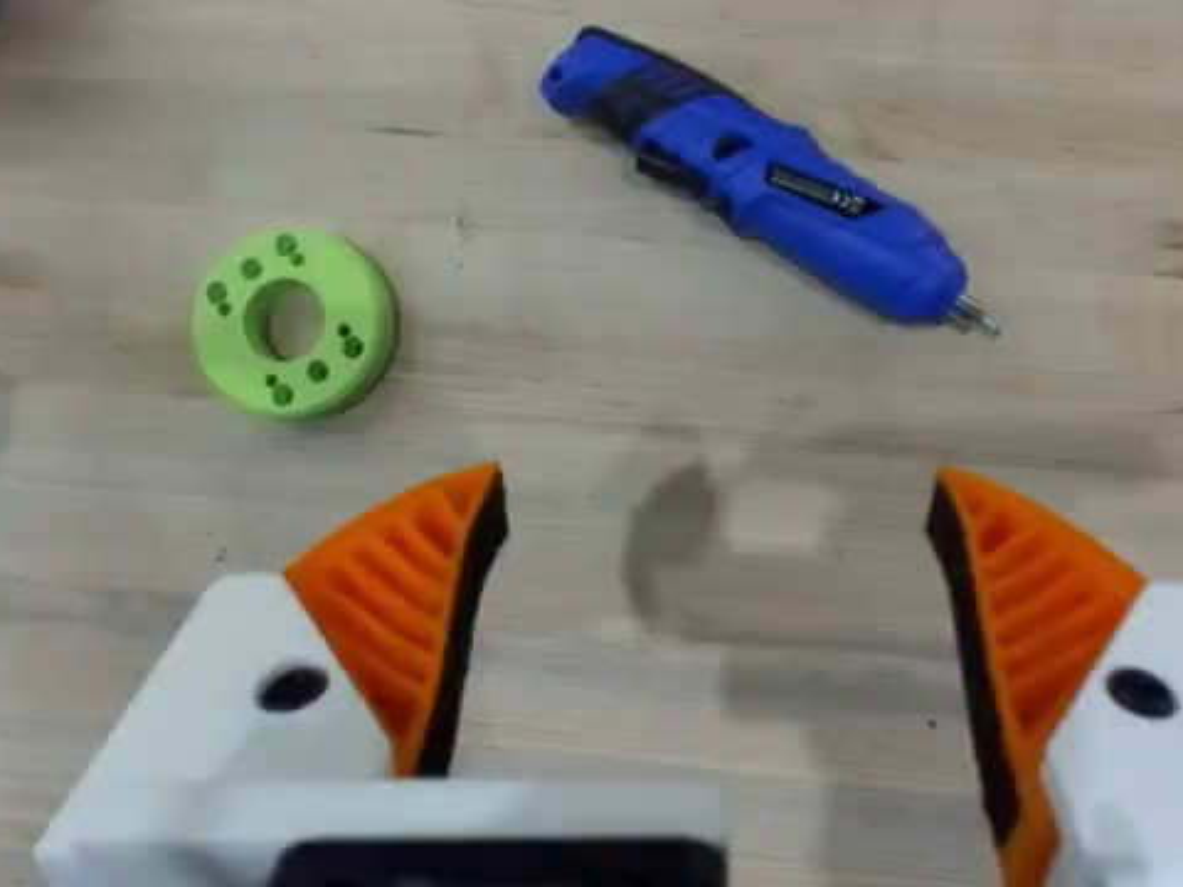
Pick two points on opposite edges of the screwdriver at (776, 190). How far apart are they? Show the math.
Real size ≈ 5.1 cm
Edge pixels: (748, 238), (810, 134)
Apparent size = √((810 - 748)² + (238 - 134)²) = 121 px
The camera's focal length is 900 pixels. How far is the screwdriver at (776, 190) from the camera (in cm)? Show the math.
Distance = focal length · real size / apparent size = 900 · 5.1 / 121 = 37.9 cm
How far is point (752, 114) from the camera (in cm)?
38.3
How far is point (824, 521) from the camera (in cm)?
41.0
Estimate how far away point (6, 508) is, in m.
0.426
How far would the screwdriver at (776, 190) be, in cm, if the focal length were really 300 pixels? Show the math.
Distance = focal length · real size / apparent size = 300 · 5.1 / 121 = 12.6 cm
